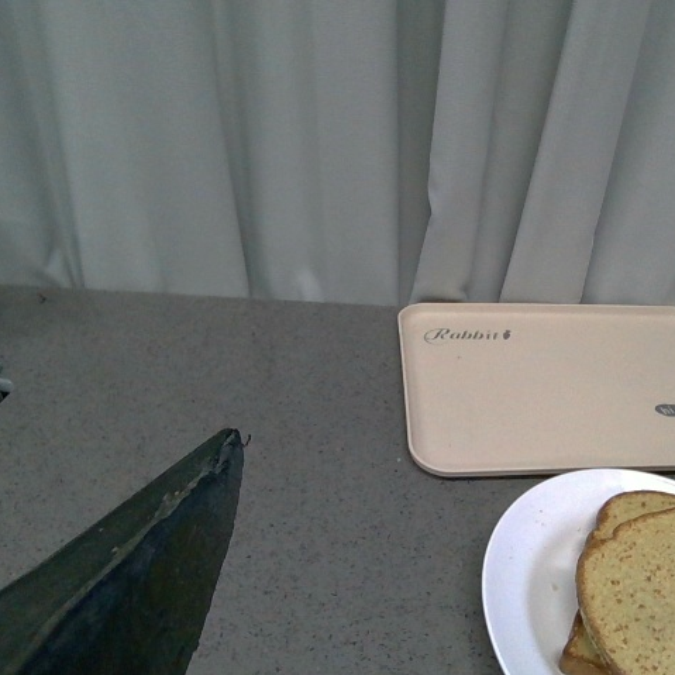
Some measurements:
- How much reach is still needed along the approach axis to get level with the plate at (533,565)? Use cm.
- 17.5 cm
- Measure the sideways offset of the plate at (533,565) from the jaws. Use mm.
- 68 mm to the right
